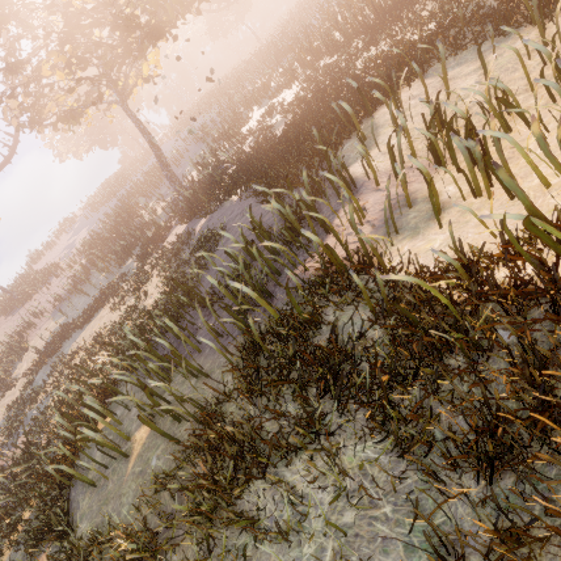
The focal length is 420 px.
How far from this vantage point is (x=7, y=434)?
14.9 meters

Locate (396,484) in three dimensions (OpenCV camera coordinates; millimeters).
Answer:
(1022, 1851, 3823)

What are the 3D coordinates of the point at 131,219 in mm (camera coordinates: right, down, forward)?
(-9882, -3932, 26875)

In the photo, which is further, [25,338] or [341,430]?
[25,338]

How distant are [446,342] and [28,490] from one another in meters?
9.61

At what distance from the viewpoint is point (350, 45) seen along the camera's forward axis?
1955 cm

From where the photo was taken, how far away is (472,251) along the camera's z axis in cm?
503

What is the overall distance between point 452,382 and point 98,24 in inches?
690

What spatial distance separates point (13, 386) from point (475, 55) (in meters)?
24.3

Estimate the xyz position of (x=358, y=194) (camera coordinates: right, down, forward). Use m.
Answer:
(1.46, -1.64, 8.63)

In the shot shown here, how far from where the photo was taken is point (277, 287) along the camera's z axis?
24.8 ft

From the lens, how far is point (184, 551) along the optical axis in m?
3.85

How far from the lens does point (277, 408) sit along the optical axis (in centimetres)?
506

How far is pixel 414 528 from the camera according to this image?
3502 mm

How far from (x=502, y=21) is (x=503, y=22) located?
18.7 inches

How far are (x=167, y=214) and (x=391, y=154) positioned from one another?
1724cm

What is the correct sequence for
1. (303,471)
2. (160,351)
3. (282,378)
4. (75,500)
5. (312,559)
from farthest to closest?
1. (160,351)
2. (75,500)
3. (282,378)
4. (303,471)
5. (312,559)

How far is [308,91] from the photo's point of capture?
756 inches

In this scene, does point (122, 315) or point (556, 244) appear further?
point (122, 315)

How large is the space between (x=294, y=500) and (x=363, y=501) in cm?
66

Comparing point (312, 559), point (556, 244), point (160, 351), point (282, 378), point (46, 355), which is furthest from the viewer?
point (46, 355)

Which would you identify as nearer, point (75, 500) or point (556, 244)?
point (556, 244)

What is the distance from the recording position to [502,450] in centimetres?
319
